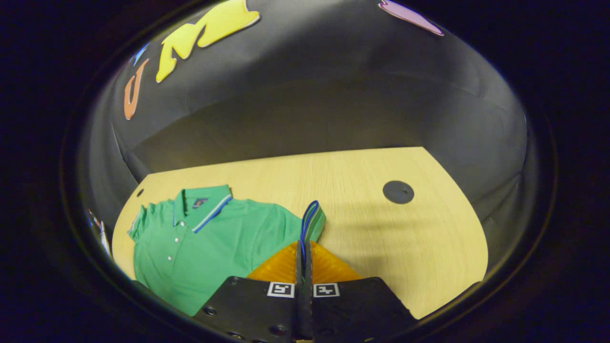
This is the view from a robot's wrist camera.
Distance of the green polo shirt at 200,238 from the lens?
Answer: 6.7 inches
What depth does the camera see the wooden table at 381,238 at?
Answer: 5.9 inches
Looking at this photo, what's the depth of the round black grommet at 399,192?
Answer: 7.9 inches
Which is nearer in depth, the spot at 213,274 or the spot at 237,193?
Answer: The spot at 213,274
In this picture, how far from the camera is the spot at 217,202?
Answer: 9.2 inches
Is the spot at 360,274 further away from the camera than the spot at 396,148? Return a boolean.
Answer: False
